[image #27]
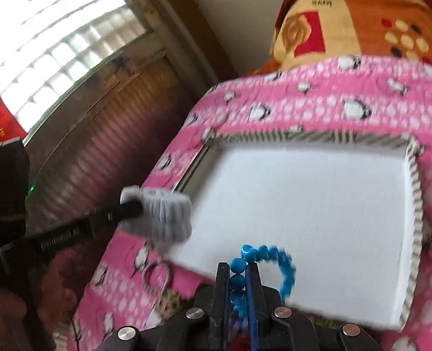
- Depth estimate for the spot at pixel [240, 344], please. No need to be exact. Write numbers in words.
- sixteen centimetres
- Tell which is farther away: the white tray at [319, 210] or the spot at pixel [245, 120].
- the spot at pixel [245, 120]
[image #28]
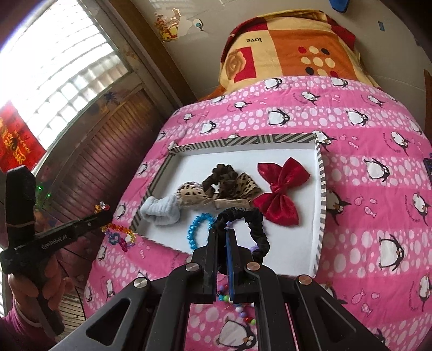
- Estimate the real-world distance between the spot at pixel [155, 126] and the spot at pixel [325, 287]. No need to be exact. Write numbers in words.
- seventy-nine centimetres
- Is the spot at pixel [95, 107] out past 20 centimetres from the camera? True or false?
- true
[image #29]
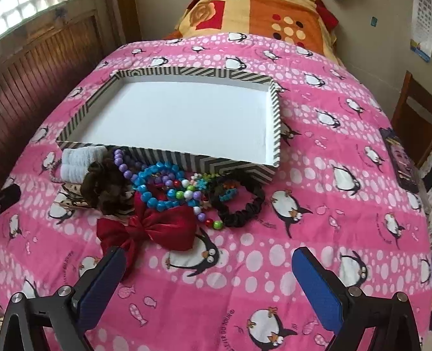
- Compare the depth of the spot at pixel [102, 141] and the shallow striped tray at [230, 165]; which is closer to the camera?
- the shallow striped tray at [230, 165]
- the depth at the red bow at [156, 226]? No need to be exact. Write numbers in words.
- nineteen centimetres
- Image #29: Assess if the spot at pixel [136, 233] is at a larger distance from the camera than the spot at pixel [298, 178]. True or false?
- false
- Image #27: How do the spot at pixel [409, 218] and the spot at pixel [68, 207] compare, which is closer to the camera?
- the spot at pixel [409, 218]
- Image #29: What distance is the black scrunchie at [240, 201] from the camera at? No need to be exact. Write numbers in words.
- twenty-two centimetres
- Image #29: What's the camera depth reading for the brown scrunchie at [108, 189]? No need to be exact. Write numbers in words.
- nineteen centimetres
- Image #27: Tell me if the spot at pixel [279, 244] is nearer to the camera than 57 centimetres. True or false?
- true
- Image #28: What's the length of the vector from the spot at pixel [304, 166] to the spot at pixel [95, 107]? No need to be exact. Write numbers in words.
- sixty-five centimetres
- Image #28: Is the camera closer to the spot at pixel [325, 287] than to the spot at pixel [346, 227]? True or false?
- true
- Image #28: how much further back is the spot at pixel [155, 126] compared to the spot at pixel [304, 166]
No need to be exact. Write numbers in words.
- forty-three centimetres
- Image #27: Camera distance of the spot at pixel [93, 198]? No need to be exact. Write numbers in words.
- fifty centimetres
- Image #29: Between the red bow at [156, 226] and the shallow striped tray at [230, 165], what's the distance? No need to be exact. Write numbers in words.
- ten centimetres
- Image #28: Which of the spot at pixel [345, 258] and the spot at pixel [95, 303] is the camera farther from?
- the spot at pixel [95, 303]
